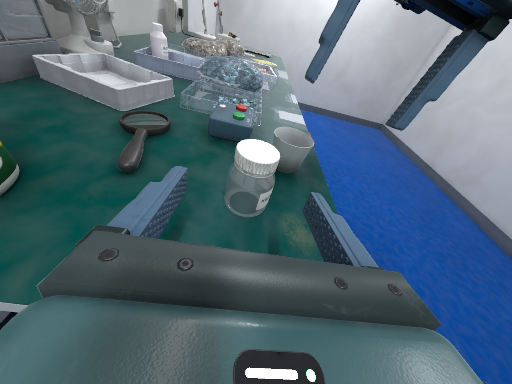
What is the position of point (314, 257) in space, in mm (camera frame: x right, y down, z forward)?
(71, 80, 230)

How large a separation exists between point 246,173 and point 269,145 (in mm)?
49

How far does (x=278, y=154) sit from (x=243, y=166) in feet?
0.145

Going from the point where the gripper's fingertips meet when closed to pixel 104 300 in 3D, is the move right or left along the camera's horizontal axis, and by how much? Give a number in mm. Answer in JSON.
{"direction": "left", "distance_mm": 30}

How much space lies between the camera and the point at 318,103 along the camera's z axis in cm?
312.2

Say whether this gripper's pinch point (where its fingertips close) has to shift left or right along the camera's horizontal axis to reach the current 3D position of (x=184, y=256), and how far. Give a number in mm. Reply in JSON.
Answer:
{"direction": "left", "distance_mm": 17}

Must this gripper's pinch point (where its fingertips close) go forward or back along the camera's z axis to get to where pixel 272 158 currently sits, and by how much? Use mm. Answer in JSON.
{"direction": "forward", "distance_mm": 55}

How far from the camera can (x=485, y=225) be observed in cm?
172.3

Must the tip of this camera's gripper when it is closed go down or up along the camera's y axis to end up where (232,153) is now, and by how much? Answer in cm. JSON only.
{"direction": "up", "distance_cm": 7.2}

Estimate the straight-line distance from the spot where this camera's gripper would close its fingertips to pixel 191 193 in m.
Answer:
0.137

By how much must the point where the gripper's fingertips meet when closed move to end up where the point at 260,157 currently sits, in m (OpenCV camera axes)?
(0.010, -0.036, 0.051)

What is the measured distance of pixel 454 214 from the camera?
72.12 inches

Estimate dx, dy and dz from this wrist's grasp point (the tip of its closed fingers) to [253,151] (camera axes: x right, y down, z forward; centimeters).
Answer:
(0.2, -4.4, 5.7)

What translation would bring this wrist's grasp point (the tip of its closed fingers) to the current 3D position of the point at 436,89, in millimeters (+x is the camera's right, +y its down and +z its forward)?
(151, -82, 0)

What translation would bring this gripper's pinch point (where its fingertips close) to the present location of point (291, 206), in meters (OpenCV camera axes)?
(0.059, 0.023, 0.134)

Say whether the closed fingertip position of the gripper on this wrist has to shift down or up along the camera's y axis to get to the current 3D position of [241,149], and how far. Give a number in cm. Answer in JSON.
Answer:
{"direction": "up", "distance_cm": 4.6}

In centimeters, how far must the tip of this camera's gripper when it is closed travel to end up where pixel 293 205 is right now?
15.2

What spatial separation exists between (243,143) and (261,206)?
8.1 centimetres

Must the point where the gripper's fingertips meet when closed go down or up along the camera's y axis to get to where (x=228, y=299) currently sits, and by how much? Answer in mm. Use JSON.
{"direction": "down", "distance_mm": 29}

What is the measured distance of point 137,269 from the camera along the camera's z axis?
0.168 feet
